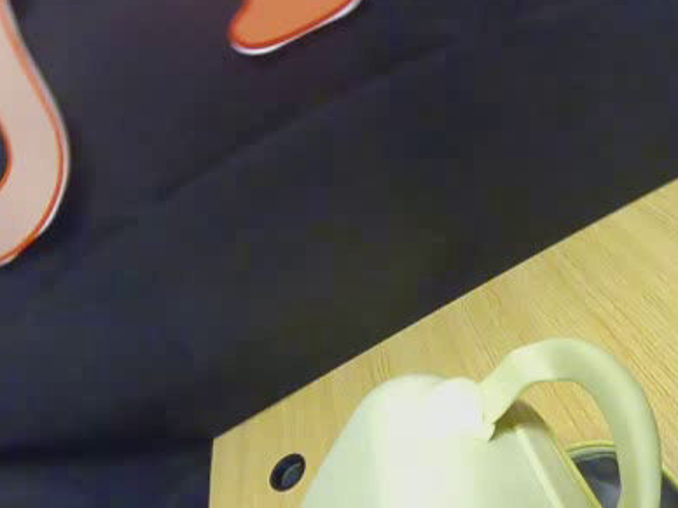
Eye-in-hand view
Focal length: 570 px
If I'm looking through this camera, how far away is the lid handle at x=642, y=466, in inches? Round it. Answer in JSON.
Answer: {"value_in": 4}
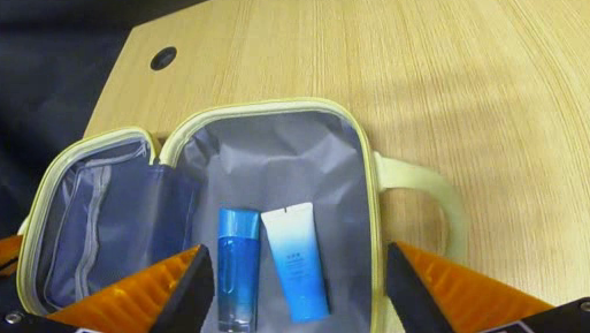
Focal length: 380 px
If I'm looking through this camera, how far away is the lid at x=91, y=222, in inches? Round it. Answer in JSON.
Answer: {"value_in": 16}
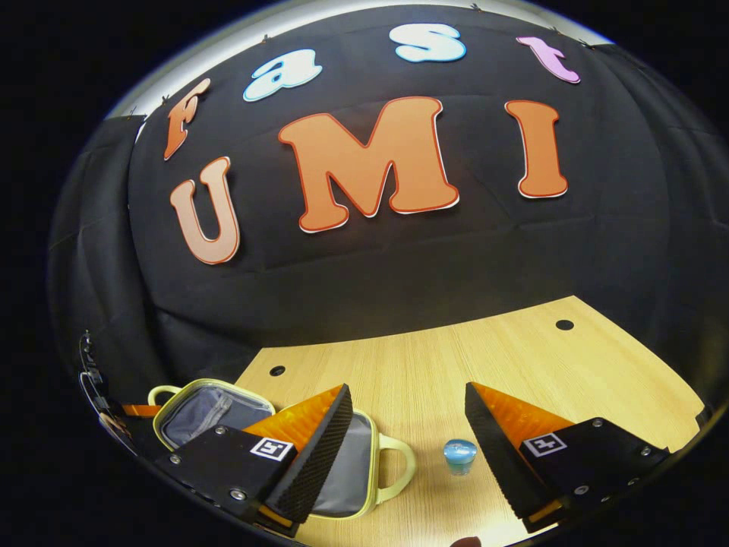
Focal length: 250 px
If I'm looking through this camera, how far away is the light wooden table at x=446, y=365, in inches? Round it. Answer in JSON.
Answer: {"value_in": 21}
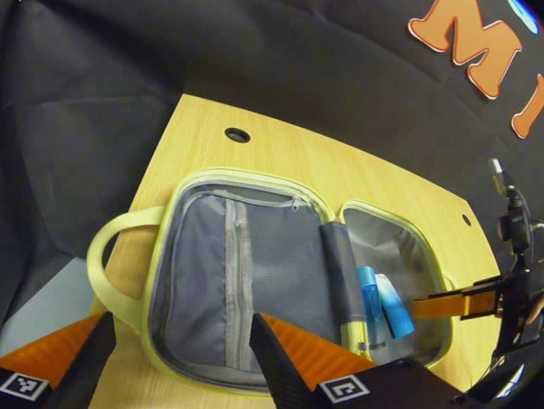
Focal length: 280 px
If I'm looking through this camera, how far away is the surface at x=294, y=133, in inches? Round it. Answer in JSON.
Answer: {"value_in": 27}
